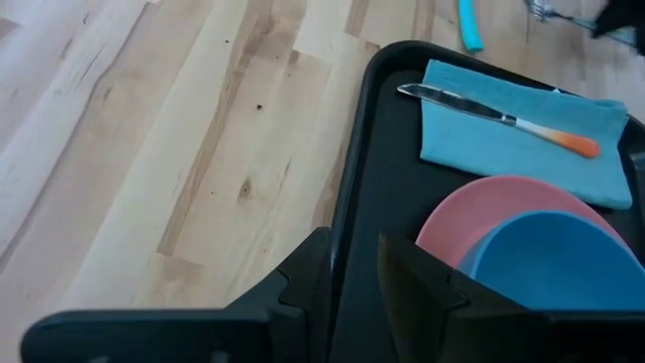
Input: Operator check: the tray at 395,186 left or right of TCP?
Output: My answer: right.
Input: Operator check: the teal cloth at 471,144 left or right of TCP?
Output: My answer: right.
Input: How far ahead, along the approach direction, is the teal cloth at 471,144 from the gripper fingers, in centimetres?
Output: Looks like 23 centimetres.
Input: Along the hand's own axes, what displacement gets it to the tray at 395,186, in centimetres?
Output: The gripper should go 5 centimetres to the right, 5 centimetres down and 19 centimetres forward.
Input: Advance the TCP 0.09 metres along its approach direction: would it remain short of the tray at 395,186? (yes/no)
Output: Yes
